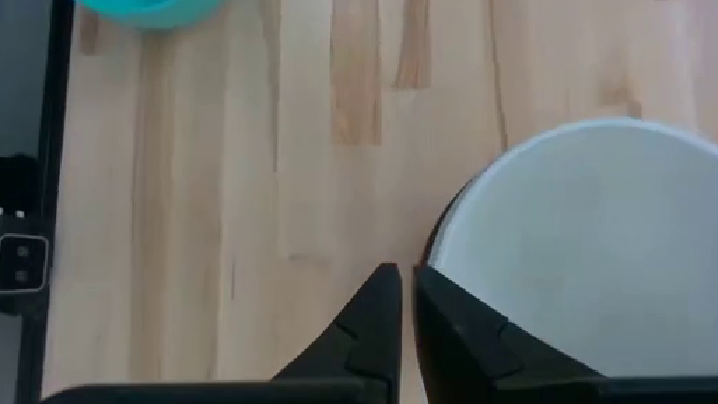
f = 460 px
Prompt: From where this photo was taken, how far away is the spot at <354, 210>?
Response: 37.4 cm

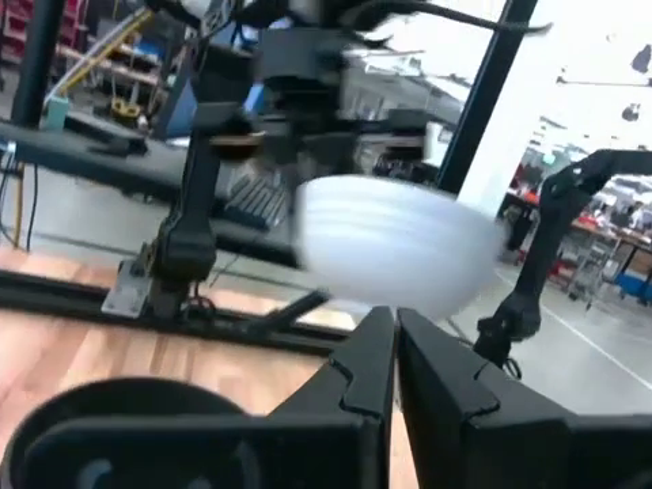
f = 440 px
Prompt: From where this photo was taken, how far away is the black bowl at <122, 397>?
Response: 31.4 cm

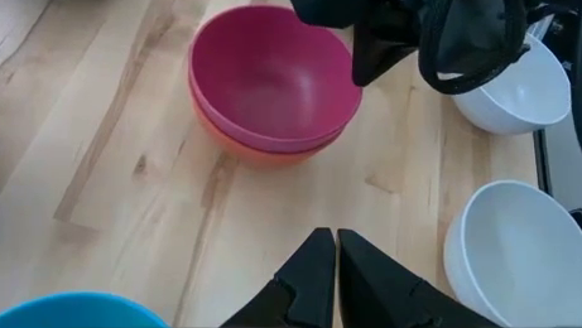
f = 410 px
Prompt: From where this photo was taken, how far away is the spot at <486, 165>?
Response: 49.3 cm

